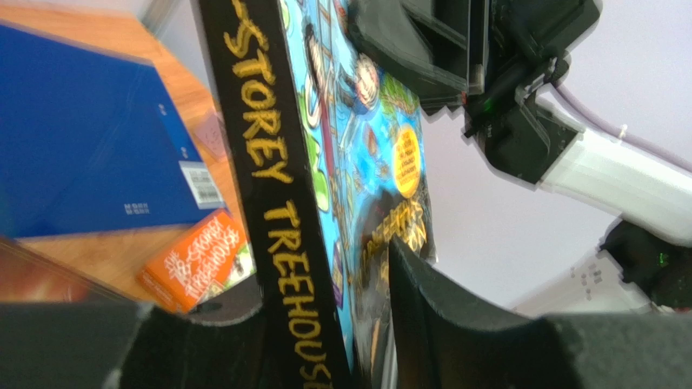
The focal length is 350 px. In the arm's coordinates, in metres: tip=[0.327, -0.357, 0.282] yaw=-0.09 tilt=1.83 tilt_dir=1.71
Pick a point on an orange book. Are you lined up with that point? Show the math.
Orange book: pixel (186, 274)
Where the gripper would land if lowered vertically: (349, 242)
Gap right in the picture ≈ -0.024 m
Gap up in the picture ≈ 0.151 m (measured parallel to the ground, though from here the point appears below the landing spot)
Picture right, in the arm's axes = (cos(yaw), sin(yaw)) = (cos(-0.09), sin(-0.09)) = (0.996, -0.090)
Picture up, in the arm's axes = (-sin(yaw), cos(yaw)) = (0.090, 0.996)
Move = gap right · picture right + gap up · picture up = -0.024 · (0.996, -0.090) + 0.151 · (0.090, 0.996) = (-0.010, 0.153) m
Target = tip + move = (0.327, -0.357) + (-0.010, 0.153) = (0.317, -0.204) m
Distance to move = √((-0.010)² + 0.153²) = 0.153 m
Lined up (within 0.02 m)? 0.153 ≥ 0.02, so no
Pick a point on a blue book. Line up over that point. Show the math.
Blue book: pixel (104, 172)
Where the gripper would land if lowered vertically: (349, 242)
Gap right in the picture ≈ -0.156 m
Gap up in the picture ≈ 0.232 m
Picture right, in the arm's axes = (cos(yaw), sin(yaw)) = (cos(-0.09), sin(-0.09)) = (0.996, -0.090)
Picture up, in the arm's axes = (-sin(yaw), cos(yaw)) = (0.090, 0.996)
Move = gap right · picture right + gap up · picture up = -0.156 · (0.996, -0.090) + 0.232 · (0.090, 0.996) = (-0.134, 0.245) m
Target = tip + move = (0.327, -0.357) + (-0.134, 0.245) = (0.193, -0.112) m
Distance to move = √((-0.134)² + 0.245²) = 0.279 m
Lined up already (within 0.02 m)? 0.279 ≥ 0.02, so no
